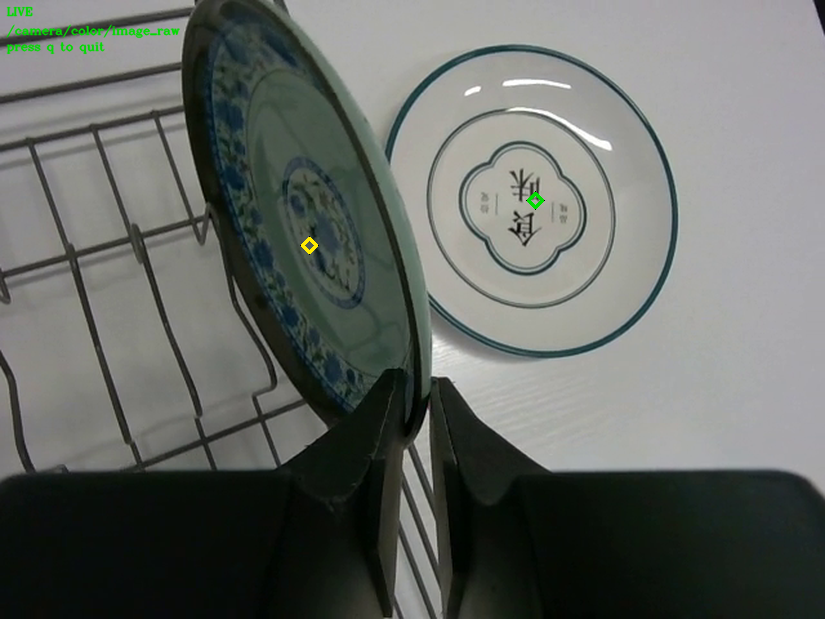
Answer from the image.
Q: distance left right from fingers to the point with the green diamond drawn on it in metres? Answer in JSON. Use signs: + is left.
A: {"left_m": -0.081}
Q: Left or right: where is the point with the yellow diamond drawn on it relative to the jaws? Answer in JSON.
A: {"estimate": "left"}
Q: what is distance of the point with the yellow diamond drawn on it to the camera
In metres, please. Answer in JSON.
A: {"estimate_m": 0.186}
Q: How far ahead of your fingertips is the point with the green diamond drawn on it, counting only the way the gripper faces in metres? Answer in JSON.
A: {"estimate_m": 0.198}
